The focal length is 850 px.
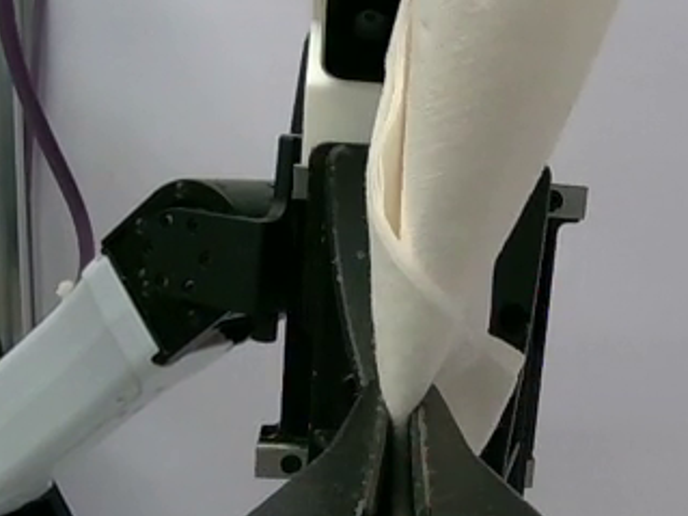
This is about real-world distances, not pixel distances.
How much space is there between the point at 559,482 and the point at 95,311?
437mm

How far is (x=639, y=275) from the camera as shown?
62.5 cm

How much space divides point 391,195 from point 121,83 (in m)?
0.62

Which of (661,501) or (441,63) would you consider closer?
(441,63)

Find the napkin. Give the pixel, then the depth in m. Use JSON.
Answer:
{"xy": [503, 78], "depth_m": 0.108}

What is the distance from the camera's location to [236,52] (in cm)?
68.0

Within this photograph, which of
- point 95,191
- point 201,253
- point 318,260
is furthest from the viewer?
point 95,191

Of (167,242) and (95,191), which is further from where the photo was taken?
(95,191)

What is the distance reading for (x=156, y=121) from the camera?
0.70 metres

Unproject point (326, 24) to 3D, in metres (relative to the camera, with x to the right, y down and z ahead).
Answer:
(-0.004, -0.062, 0.231)

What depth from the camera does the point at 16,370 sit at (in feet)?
1.24

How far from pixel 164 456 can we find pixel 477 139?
2.181 ft

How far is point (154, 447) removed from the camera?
730mm

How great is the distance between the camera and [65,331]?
358 mm

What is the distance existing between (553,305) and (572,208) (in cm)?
38.5

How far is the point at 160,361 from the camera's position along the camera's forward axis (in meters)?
0.34

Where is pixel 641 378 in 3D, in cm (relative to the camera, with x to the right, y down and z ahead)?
(23.0, 9.3, 63.3)

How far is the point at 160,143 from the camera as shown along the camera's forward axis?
0.70m
